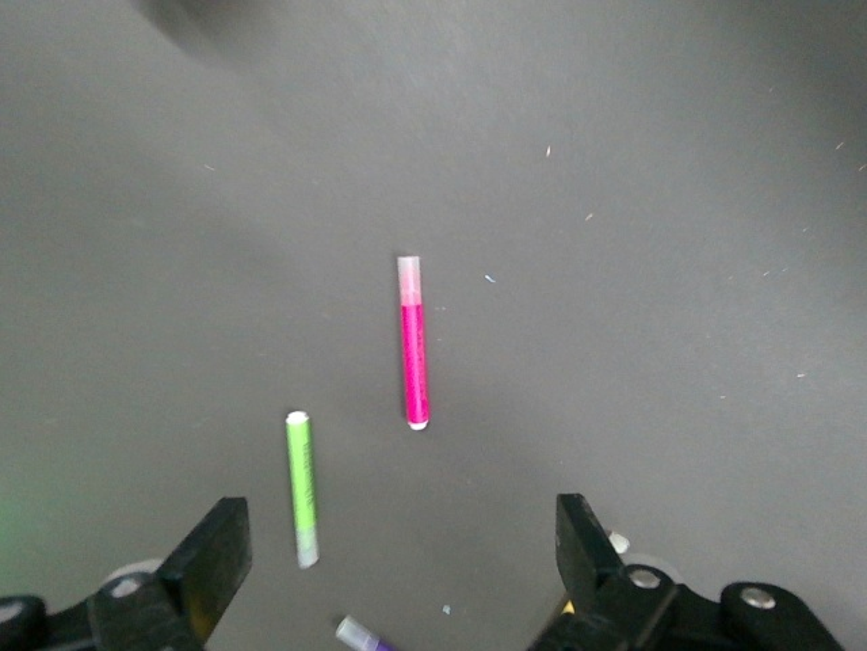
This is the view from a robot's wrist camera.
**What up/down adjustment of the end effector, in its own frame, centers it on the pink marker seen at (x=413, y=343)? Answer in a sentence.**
In the gripper frame, the vertical correction needed to align with the pink marker seen at (x=413, y=343) is 3.3 cm up.

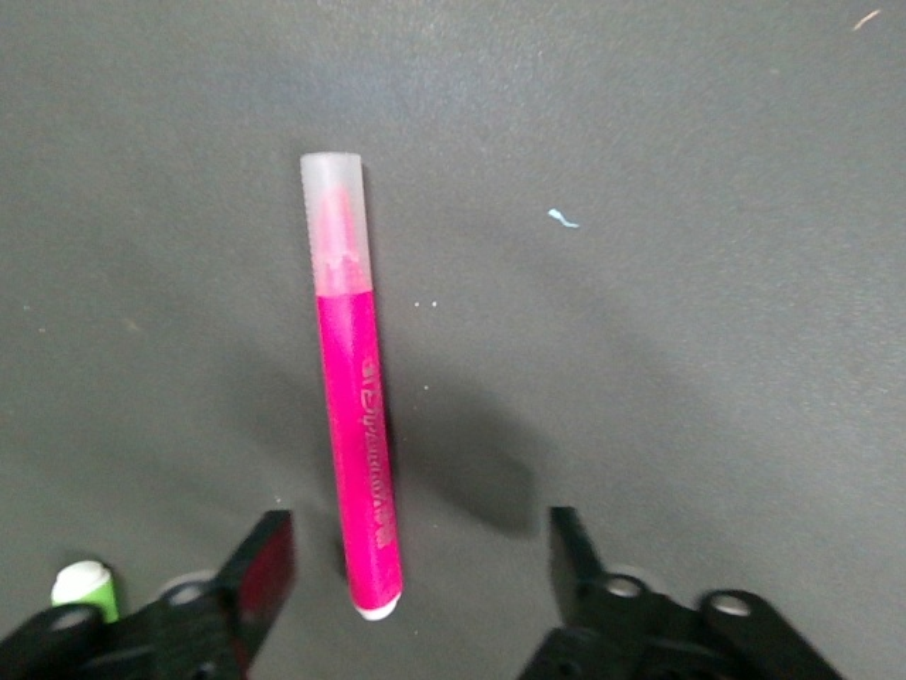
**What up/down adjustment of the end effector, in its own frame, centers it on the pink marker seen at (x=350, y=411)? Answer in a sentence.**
In the gripper frame, the vertical correction needed to align with the pink marker seen at (x=350, y=411) is 4.6 cm up.

